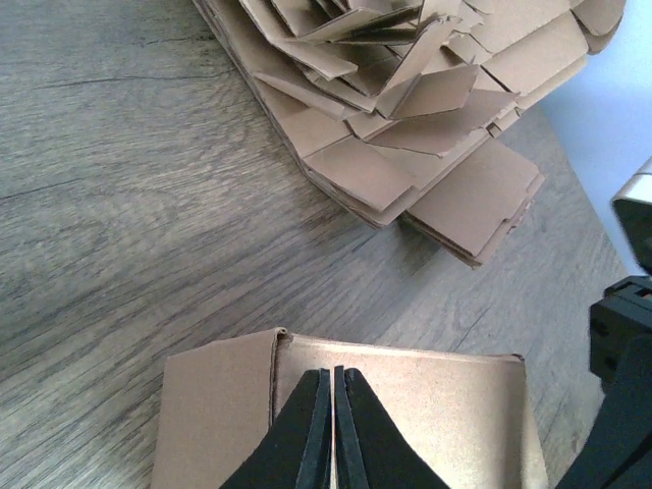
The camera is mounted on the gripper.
I'm wondering how far the point at <603, 71> is from the point at <505, 379>.
A. 0.559 m
B. 1.618 m
C. 0.951 m
A. 0.559 m
Could you estimate how far the point at <585, 126> is from the camera?
A. 0.560 m
B. 1.164 m
A. 0.560 m
The point at <412, 181> is how far from the camera?
A. 0.591 m
B. 0.392 m
C. 0.889 m
D. 0.260 m
D. 0.260 m
The point at <452, 463> — depth?
A. 0.270 m
B. 0.061 m
C. 0.128 m
C. 0.128 m
